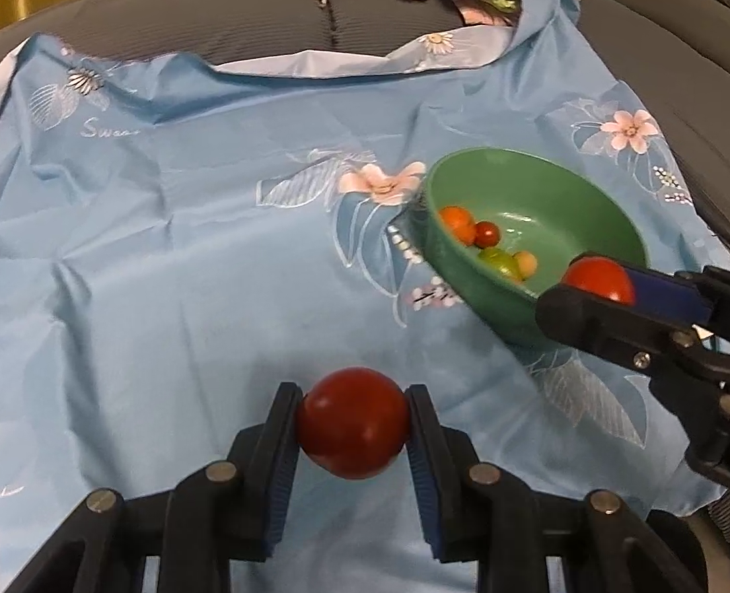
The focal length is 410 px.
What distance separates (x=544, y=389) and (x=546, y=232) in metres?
0.19

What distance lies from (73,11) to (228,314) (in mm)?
546

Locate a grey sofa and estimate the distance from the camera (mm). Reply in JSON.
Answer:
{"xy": [257, 22], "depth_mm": 504}

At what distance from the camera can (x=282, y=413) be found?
9.8cm

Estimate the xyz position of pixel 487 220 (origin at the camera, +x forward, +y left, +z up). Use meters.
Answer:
(0.392, -0.124, 0.076)

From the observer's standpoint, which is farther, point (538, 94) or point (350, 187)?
point (538, 94)

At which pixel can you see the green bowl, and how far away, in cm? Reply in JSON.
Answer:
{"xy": [588, 193], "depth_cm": 35.2}

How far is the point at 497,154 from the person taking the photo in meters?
0.37

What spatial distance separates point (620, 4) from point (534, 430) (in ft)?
3.44

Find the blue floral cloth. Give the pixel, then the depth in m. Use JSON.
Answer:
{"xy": [158, 233], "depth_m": 0.312}

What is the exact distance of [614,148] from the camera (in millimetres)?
598

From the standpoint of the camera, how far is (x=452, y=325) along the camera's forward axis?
280 mm

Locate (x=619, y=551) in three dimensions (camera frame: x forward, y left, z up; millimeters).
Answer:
(50, -45, -45)

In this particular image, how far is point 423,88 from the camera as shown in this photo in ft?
1.99

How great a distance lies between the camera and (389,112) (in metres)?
0.54

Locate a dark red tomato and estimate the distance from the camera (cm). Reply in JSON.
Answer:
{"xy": [353, 421], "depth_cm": 9.8}

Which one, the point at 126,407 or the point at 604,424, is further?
the point at 604,424

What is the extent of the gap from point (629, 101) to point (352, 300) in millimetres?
705

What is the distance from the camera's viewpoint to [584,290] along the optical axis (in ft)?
0.36

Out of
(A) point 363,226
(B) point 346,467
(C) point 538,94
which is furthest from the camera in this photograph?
(C) point 538,94

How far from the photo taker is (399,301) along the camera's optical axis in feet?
1.04
